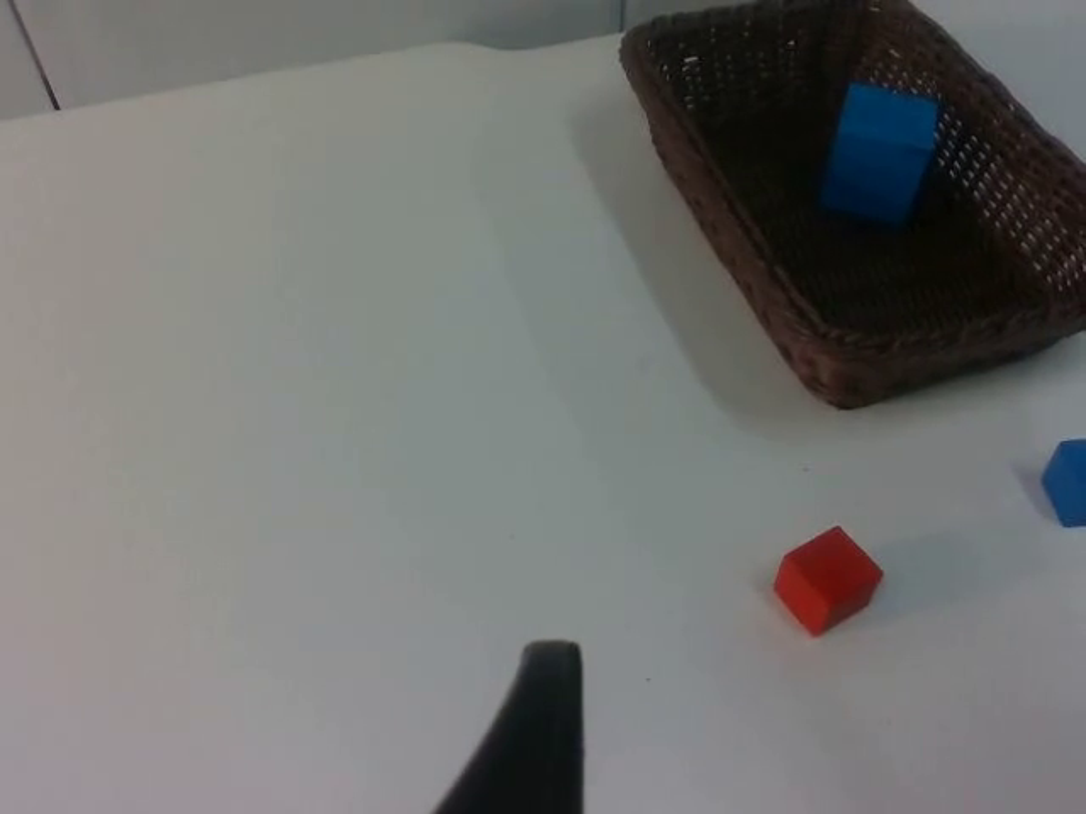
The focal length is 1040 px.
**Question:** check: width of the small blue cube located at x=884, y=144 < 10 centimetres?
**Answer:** yes

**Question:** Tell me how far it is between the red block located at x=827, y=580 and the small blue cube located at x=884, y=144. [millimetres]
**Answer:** around 253 millimetres

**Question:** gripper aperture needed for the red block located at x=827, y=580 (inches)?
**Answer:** around 1.5 inches

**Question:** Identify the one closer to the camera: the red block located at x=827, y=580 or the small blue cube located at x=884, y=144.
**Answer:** the red block

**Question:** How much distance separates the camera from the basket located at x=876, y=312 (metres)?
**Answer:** around 0.548 metres

